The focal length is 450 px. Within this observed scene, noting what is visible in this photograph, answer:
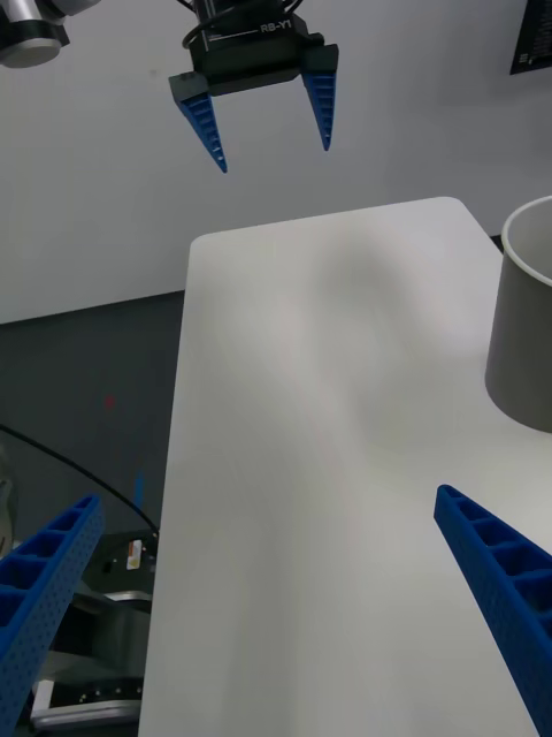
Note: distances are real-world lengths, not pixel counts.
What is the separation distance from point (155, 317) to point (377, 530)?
1.680 meters

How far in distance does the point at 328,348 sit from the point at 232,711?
1.599 ft

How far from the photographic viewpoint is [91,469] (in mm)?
1506

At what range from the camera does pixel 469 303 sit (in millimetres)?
753

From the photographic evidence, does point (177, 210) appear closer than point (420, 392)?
No

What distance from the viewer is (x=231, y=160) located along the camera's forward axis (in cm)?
168.6

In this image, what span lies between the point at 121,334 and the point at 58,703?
142.1 centimetres

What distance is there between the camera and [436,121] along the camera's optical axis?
1.669 m

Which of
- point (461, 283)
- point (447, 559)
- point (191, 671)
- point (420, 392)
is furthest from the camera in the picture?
point (461, 283)

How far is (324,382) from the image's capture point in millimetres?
678

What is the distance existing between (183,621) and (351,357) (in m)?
0.427

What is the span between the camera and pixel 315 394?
66.5cm

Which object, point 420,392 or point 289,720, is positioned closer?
point 289,720

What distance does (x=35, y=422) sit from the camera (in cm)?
168.4

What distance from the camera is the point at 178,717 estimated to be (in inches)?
16.34

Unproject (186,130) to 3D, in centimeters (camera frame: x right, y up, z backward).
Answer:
(-30.2, 85.7, -159.3)

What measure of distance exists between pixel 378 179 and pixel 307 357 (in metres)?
1.374

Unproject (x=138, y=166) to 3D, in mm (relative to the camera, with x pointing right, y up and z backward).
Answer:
(-494, 761, -1661)

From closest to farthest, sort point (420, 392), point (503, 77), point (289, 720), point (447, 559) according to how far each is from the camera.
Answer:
point (289, 720)
point (447, 559)
point (420, 392)
point (503, 77)

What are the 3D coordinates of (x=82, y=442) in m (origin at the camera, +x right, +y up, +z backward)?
(-0.669, -0.249, -1.588)

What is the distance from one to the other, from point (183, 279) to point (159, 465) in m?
0.912

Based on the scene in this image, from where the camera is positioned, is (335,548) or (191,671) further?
(335,548)

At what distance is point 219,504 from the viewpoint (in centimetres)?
56.1
